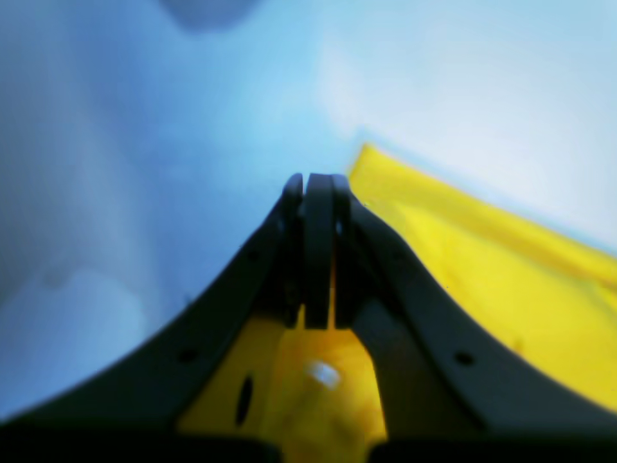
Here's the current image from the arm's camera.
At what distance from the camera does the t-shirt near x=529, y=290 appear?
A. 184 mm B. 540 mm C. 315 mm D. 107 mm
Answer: A
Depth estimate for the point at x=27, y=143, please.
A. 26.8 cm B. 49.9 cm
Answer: A
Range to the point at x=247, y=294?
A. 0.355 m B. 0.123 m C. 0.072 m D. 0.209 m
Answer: C
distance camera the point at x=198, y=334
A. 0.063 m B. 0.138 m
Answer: A
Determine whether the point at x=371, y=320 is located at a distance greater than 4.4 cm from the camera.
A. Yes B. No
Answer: A
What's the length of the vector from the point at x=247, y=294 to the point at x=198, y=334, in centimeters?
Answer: 1.3 cm
